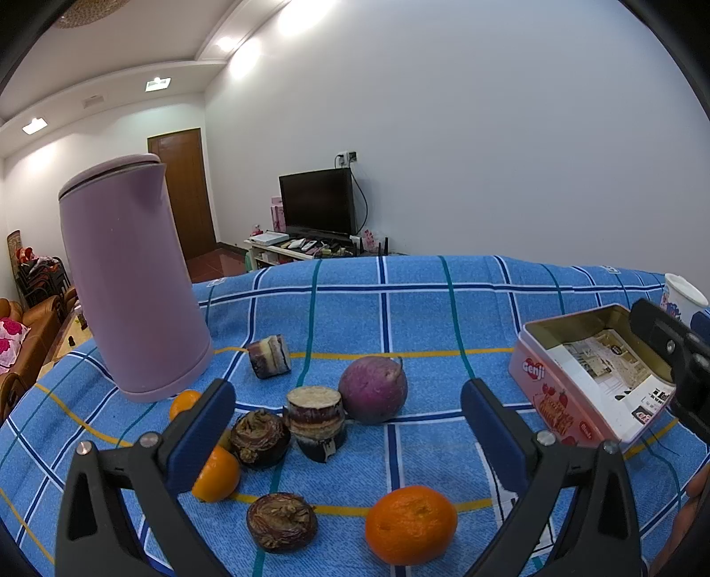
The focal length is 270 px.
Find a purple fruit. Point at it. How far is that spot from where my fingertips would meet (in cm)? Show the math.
Where the fingertips would meet: at (347, 374), depth ≈ 13.1 cm
Purple fruit: at (373, 385), depth ≈ 17.3 cm
Forward = object depth - fingertip depth = 17.3 - 13.1 = 4.2 cm
Right of the fingertips ≈ 1.7 cm
Down from the fingertips ≈ 1.9 cm
Straight-line distance = √(forward² + right² + down²) = √(4.2² + 1.7² + 1.9²) = 4.9 cm
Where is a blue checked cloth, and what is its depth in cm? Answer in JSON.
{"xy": [425, 309], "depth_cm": 28.9}
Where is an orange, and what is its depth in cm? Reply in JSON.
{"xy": [218, 480], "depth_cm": 12.8}
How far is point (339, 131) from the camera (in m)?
1.597
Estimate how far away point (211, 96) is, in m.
2.771
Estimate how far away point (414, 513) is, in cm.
9.8
